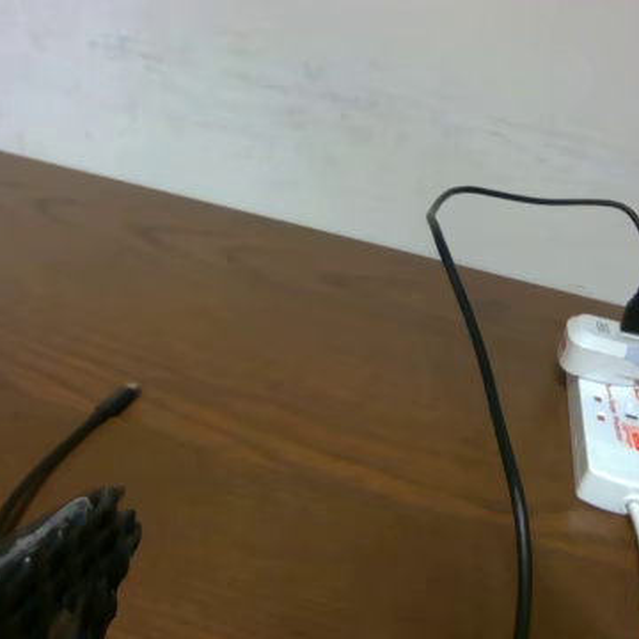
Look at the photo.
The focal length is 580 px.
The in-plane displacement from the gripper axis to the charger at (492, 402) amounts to 0.070 meters to the right and 0.158 meters down.
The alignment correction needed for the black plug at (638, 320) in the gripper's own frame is 0.183 meters to the right and 0.111 meters down.
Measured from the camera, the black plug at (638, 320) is 0.434 meters away.
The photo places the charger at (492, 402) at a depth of 0.417 meters.
